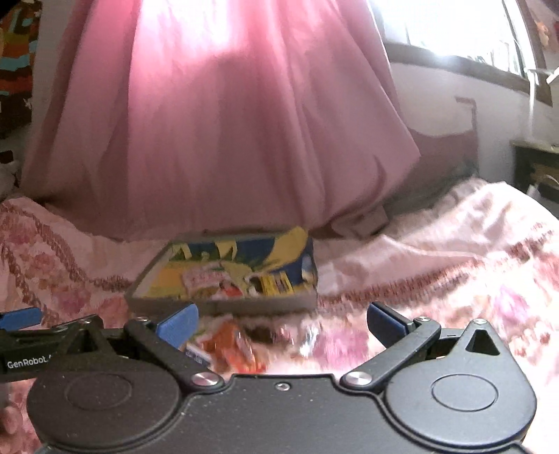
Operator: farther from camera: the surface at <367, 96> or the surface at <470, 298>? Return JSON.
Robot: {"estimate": "surface at <367, 96>"}
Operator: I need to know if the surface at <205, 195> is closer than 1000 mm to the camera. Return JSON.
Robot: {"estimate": true}
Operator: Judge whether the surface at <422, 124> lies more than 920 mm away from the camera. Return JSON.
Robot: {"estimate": false}
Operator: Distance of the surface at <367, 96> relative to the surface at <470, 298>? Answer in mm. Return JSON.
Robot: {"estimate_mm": 513}
